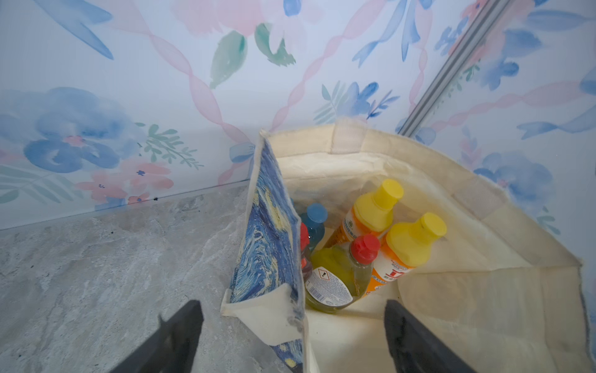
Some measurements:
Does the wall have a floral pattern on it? Yes, the wall is decorated with flowers and ribbons.
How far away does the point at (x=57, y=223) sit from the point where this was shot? around 367 millimetres
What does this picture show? An open cream-coloured bag with a blue painted-style print on its outside holds several bottles with coloured caps, on a grey surface in front of a floral wall, with two dark gripper fingers at the bottom.
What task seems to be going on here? Packing or unpacking bottles from a bag
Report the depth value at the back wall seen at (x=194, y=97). around 349 millimetres
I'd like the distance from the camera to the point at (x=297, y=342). around 235 millimetres
